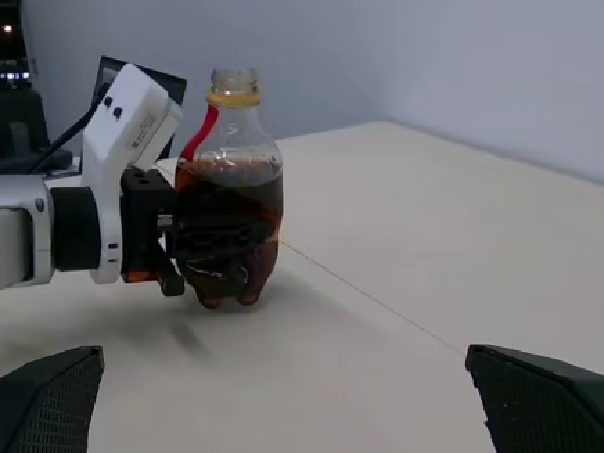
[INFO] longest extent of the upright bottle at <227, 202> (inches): 5.6
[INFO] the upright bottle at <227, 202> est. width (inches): 2.7
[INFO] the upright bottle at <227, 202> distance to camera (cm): 33.3
